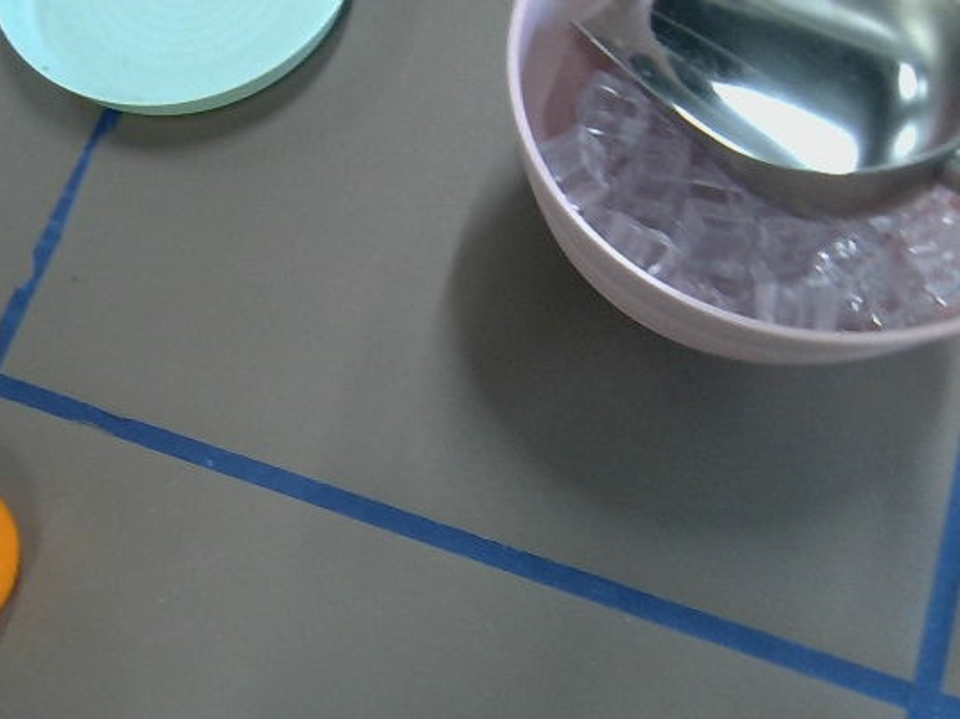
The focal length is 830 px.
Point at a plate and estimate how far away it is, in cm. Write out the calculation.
Pixel: (130, 54)
Edges: (22, 57), (304, 57)
Apparent span = 304 - 22 = 282 px
Physical span: about 13.8 cm
Distance from the camera = focal length * physical span / apparent span = 830 * 13.8 / 282 = 40.6 cm
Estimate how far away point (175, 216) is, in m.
0.384
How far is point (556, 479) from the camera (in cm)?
33.8
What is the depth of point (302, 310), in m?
0.366
